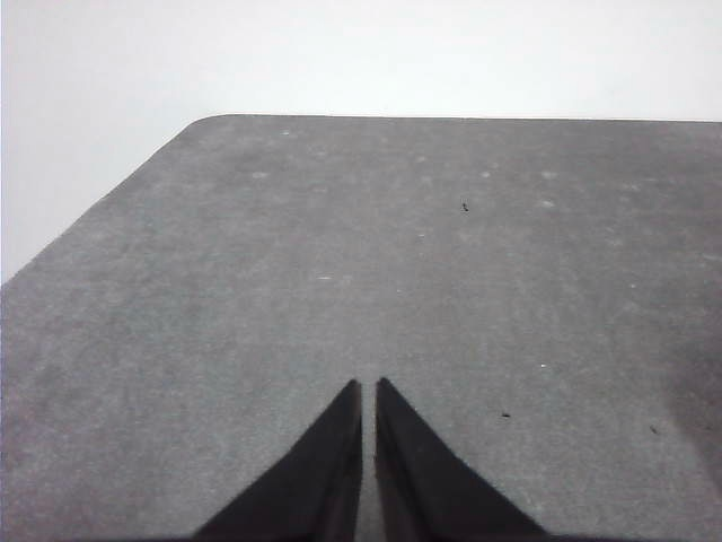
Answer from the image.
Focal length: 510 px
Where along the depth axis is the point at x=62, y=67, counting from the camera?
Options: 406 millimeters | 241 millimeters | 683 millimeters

683 millimeters

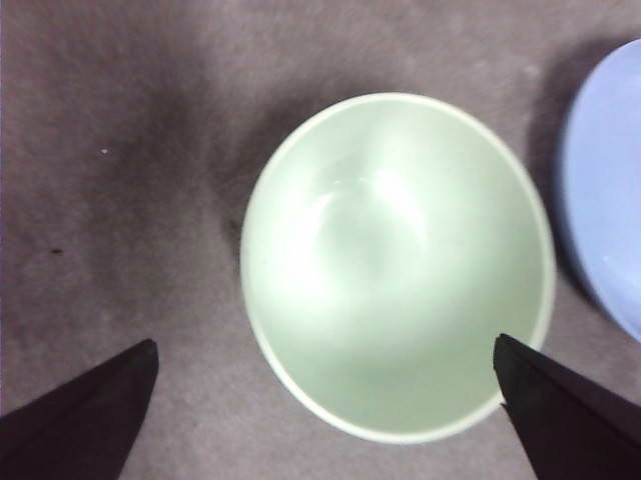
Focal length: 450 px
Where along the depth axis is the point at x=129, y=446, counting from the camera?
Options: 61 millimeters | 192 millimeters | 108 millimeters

108 millimeters

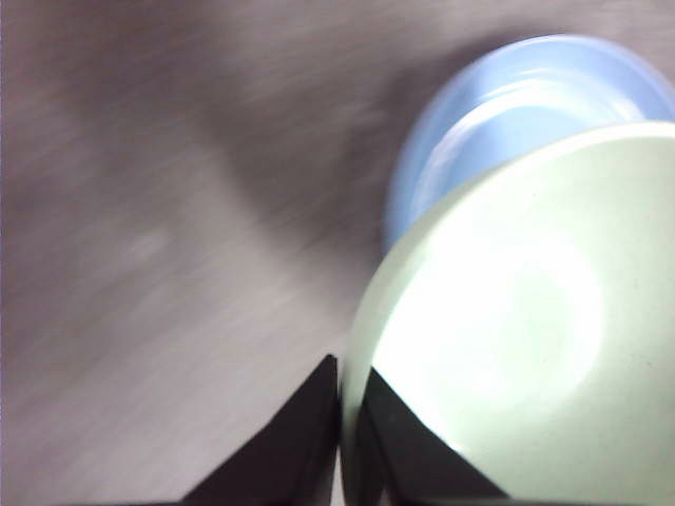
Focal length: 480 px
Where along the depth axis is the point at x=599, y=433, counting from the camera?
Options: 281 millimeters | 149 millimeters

149 millimeters

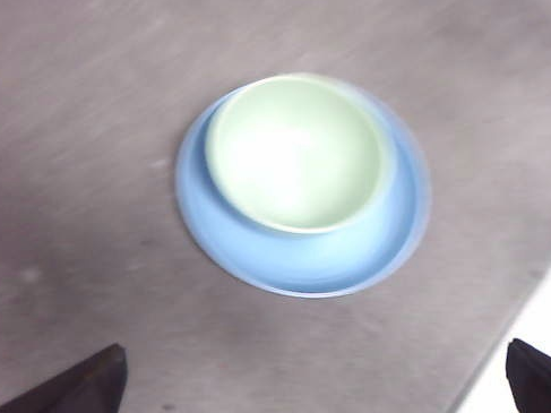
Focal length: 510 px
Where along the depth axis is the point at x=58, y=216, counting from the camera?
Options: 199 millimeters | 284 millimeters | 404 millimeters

404 millimeters

